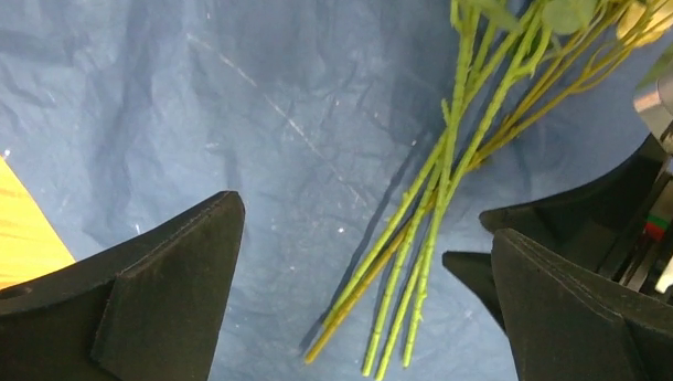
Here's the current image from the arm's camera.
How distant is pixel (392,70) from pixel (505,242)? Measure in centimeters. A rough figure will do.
16 centimeters
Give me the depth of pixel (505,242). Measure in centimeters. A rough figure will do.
13 centimeters
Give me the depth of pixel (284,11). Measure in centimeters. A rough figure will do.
25 centimeters
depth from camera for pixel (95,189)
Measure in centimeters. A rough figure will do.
26 centimeters
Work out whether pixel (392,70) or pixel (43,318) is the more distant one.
pixel (392,70)
